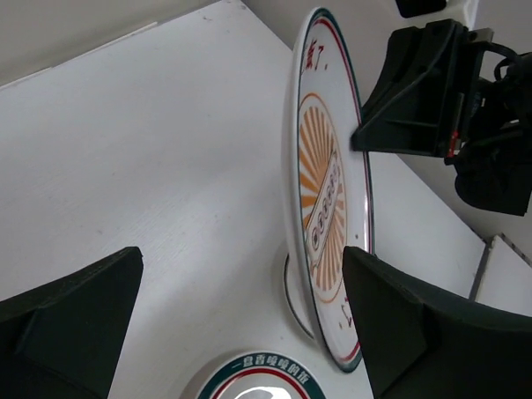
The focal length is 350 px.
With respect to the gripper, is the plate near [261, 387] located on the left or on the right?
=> Right.
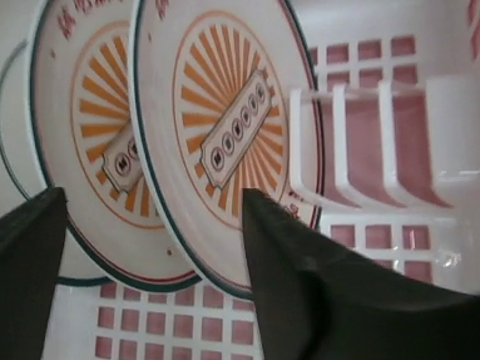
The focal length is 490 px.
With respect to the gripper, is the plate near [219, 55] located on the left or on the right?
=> Right.
